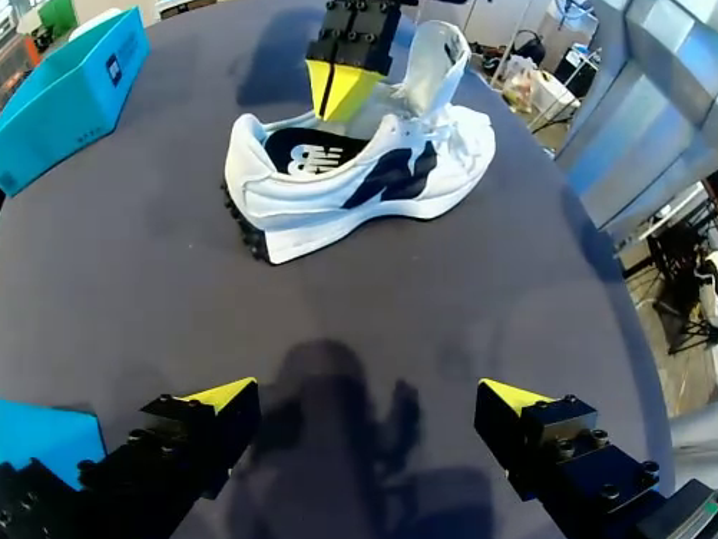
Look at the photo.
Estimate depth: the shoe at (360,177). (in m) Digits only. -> 0.213
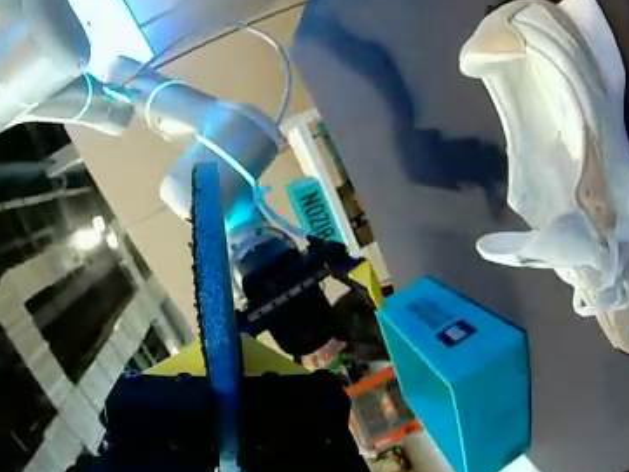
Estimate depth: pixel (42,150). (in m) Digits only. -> 4.963
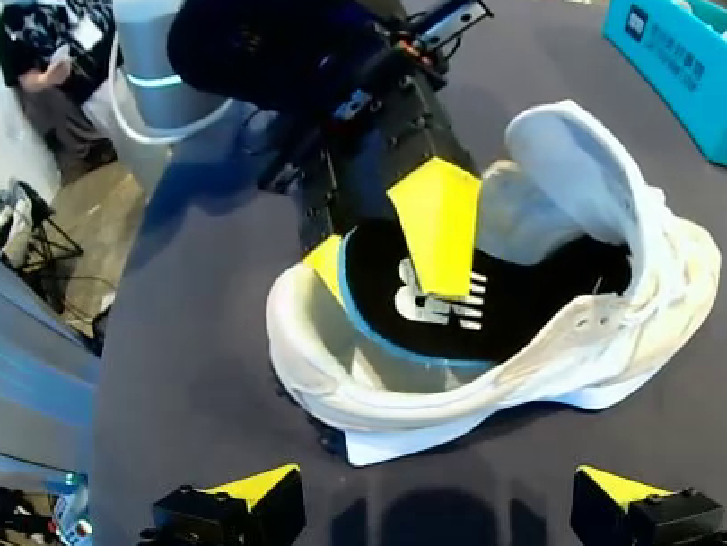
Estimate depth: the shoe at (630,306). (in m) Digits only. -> 0.117
